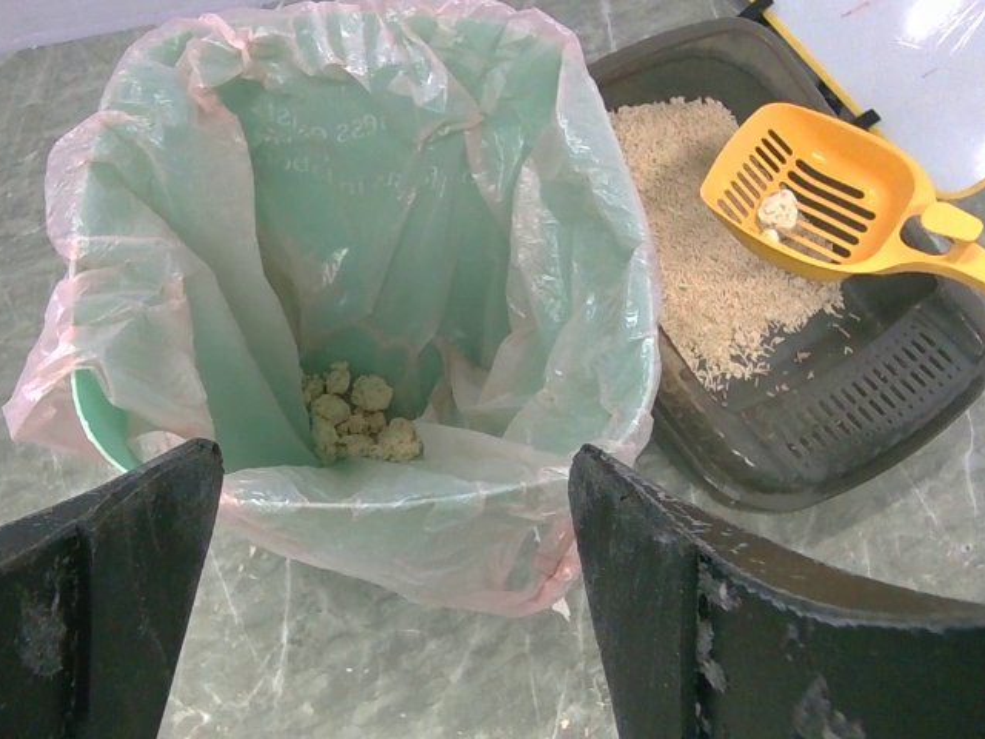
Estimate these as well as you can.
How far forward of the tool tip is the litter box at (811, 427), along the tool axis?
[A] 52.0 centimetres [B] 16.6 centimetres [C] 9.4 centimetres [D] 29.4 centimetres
[B]
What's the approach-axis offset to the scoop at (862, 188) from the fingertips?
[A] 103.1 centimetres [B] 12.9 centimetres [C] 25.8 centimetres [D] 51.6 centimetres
[C]
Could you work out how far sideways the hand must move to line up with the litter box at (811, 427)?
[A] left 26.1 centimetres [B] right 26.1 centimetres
[B]
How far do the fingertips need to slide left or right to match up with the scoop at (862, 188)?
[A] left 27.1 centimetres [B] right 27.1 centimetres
[B]
